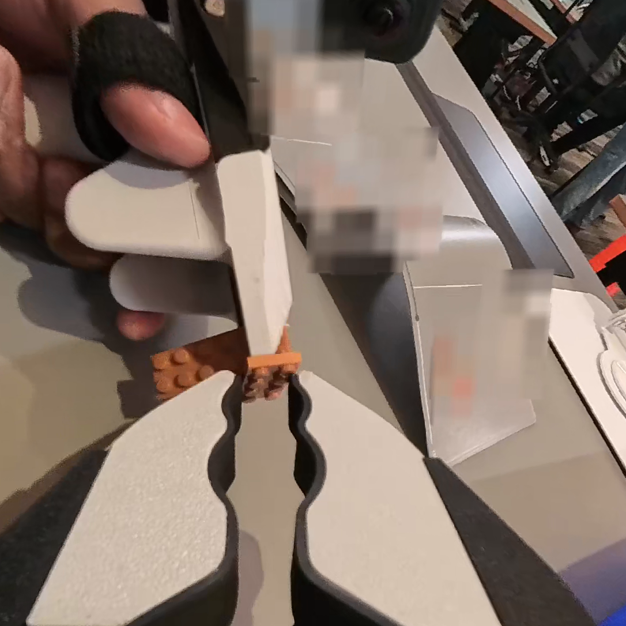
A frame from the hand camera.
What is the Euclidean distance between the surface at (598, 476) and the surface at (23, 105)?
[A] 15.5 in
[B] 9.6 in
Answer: [A]
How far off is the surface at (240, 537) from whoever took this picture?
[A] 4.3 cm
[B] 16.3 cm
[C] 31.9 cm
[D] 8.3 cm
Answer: [B]
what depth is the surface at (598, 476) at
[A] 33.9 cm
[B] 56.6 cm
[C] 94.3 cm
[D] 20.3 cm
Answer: [A]
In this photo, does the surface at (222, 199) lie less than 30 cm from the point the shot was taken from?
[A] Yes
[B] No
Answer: [A]
